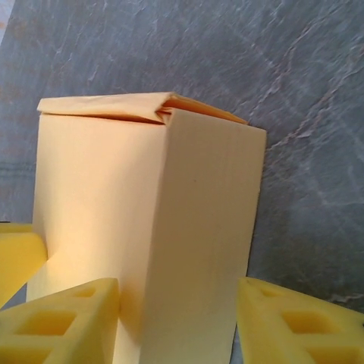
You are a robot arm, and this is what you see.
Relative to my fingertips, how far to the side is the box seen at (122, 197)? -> Left by 1.8 centimetres
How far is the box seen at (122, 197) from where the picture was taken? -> 9.3 centimetres
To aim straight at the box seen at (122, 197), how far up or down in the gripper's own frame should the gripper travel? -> Up by 2.7 centimetres
